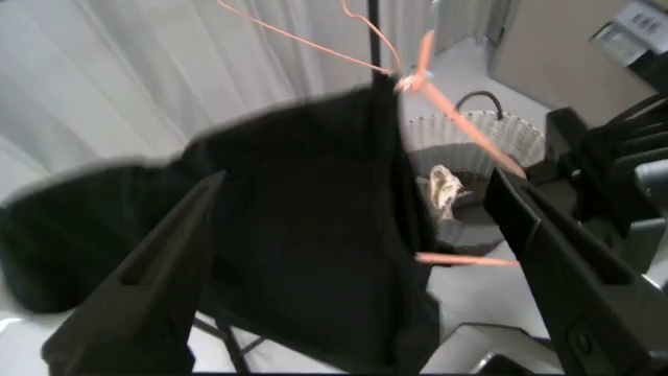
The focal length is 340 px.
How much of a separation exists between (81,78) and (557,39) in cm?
179.9

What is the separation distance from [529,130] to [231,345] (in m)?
1.167

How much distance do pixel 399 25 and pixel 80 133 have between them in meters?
1.378

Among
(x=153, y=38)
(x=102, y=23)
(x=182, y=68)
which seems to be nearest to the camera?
(x=102, y=23)

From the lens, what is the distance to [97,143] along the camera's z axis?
122.6 cm

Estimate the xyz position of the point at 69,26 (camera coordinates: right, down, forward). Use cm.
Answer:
(-74.7, -46.7, 95.5)

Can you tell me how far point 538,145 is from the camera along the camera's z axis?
971 millimetres

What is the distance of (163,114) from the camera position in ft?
4.209

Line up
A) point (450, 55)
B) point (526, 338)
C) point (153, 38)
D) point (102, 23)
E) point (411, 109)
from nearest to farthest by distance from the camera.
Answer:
1. point (526, 338)
2. point (102, 23)
3. point (153, 38)
4. point (411, 109)
5. point (450, 55)

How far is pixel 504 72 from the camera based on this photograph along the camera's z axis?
169.5 centimetres

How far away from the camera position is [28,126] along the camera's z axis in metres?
1.057

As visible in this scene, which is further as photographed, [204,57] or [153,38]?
[204,57]

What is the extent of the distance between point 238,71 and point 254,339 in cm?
102.3

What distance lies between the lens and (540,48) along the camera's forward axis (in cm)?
149.1

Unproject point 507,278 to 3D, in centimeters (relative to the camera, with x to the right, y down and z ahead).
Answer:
(61.6, 30.8, 118.5)

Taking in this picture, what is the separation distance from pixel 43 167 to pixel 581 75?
6.875 feet

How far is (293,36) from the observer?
51.17 inches

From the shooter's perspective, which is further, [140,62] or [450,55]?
[450,55]

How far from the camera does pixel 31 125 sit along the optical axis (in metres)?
1.060

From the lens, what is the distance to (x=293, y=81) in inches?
57.82

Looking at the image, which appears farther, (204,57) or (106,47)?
(204,57)

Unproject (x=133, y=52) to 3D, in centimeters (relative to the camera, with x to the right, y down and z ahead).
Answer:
(-64.7, -44.9, 109.4)

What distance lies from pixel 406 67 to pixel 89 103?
1.413m
